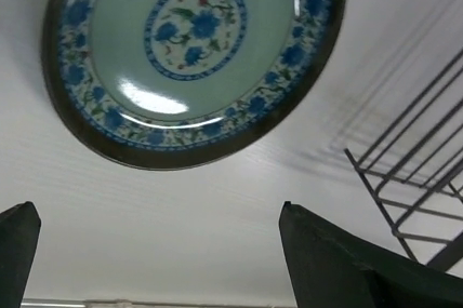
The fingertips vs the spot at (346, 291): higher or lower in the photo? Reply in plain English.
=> The fingertips are higher in the photo.
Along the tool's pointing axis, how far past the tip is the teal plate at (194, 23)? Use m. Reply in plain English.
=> Depth-wise, along the approach, the teal plate at (194, 23) lies in front of the fingers by 0.10 m.
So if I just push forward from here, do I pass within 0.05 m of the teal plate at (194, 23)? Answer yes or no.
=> Yes.
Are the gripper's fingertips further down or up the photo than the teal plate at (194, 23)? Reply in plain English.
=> In the photo, the gripper's fingertips appear further down.
